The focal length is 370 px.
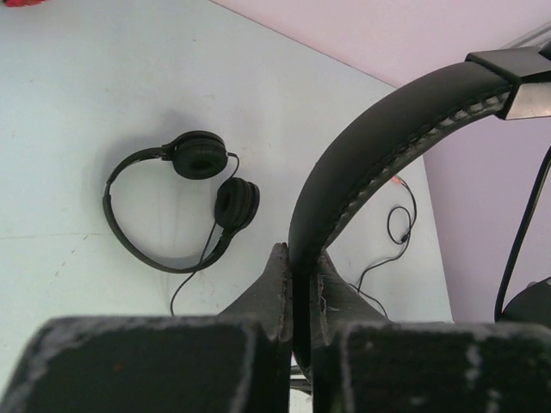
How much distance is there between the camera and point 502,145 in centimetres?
79.0

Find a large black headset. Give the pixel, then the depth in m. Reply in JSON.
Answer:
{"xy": [389, 129], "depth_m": 0.093}

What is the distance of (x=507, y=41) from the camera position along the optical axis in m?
0.76

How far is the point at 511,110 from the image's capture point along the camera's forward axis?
8.6 centimetres

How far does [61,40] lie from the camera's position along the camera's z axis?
0.46 m

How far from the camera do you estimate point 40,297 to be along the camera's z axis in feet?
1.27

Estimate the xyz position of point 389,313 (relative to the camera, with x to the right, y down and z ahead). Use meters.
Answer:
(0.218, 0.204, 0.685)

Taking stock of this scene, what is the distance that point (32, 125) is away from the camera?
16.53 inches

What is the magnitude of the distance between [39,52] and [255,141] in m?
0.29

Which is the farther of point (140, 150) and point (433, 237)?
point (433, 237)

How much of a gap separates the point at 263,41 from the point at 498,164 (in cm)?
57.6

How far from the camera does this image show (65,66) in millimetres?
455

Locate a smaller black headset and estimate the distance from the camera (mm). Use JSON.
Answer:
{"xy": [187, 202], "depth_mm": 502}

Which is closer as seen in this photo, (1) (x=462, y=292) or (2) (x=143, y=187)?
(2) (x=143, y=187)

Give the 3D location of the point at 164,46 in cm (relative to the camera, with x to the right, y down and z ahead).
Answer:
(-15.6, -22.9, 54.2)

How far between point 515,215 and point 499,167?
115 mm

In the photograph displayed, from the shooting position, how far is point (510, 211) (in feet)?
2.51

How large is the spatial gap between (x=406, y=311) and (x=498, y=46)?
0.61 meters

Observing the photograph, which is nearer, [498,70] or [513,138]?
[498,70]
